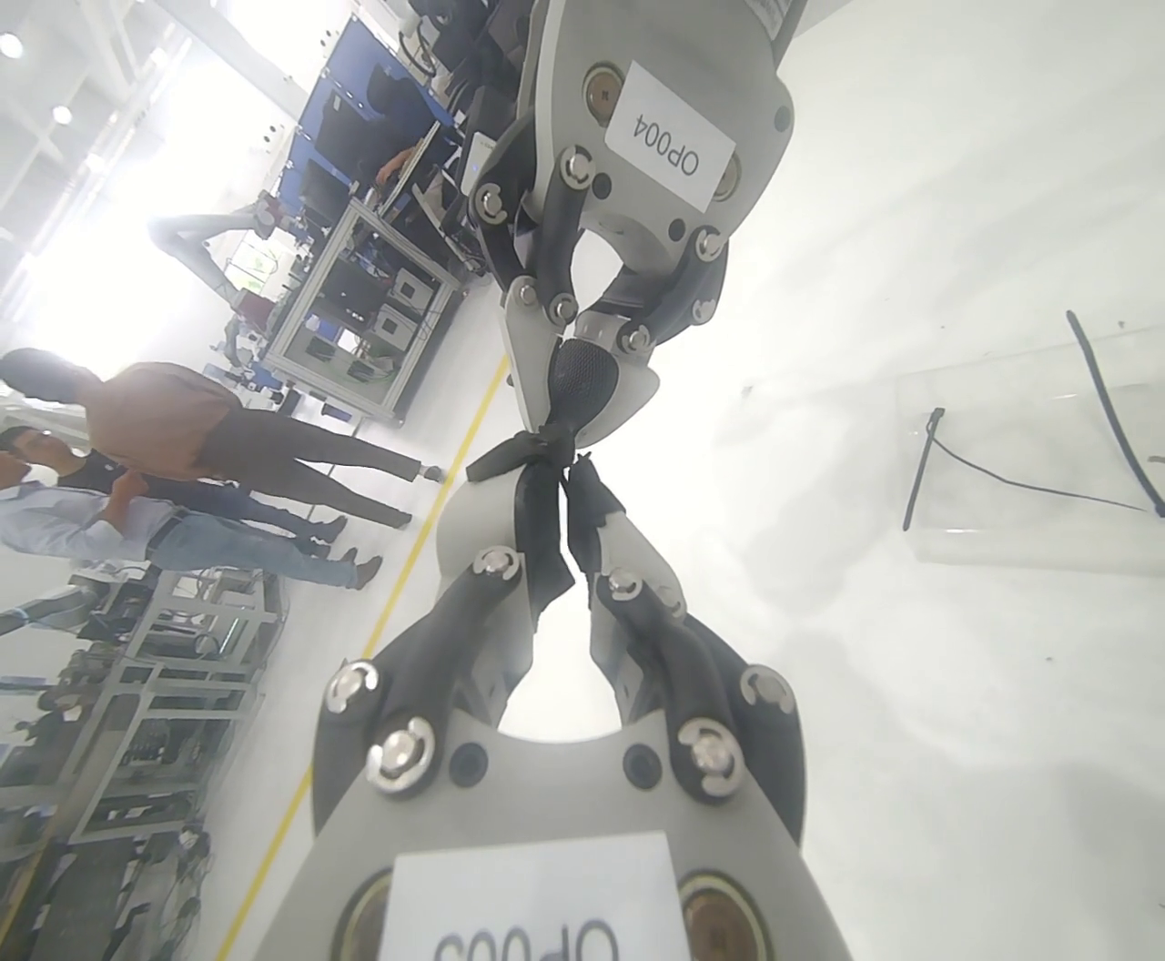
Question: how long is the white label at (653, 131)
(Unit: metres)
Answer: 0.035 meters

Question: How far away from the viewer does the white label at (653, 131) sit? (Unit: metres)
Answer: 0.108 meters

